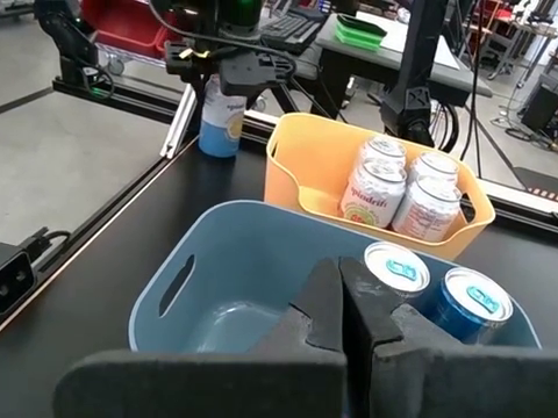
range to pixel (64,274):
38.4cm
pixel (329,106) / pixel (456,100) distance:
32.8cm
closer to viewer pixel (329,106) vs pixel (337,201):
Pixel (337,201)
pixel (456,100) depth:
96.3cm
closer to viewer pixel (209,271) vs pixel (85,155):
Pixel (209,271)
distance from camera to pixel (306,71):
98.6cm
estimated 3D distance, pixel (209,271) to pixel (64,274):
16.0cm
